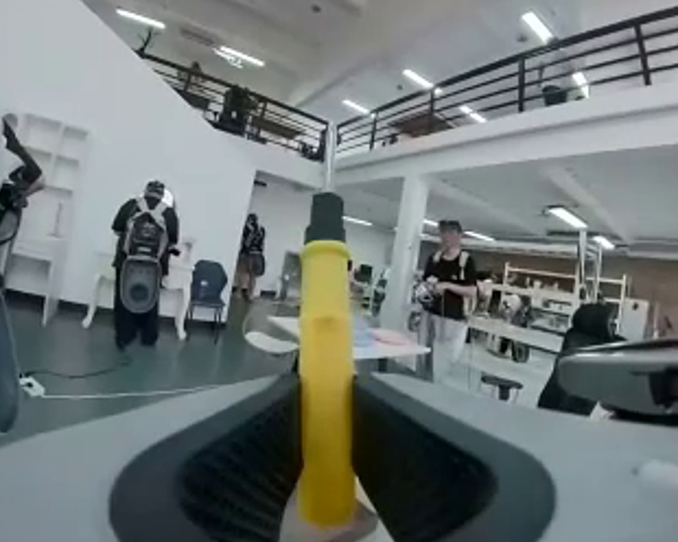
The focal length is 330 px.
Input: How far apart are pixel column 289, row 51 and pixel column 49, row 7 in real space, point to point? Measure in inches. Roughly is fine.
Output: Just about 230 inches.
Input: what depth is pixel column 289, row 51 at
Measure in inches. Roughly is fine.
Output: 271 inches or so.
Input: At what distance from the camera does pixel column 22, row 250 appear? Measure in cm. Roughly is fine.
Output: 239 centimetres or so.
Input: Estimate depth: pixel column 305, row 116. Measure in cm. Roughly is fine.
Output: Roughly 590 centimetres.
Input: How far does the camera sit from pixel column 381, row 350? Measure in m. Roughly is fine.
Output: About 1.70 metres from the camera.
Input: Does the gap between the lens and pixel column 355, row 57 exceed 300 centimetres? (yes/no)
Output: Yes
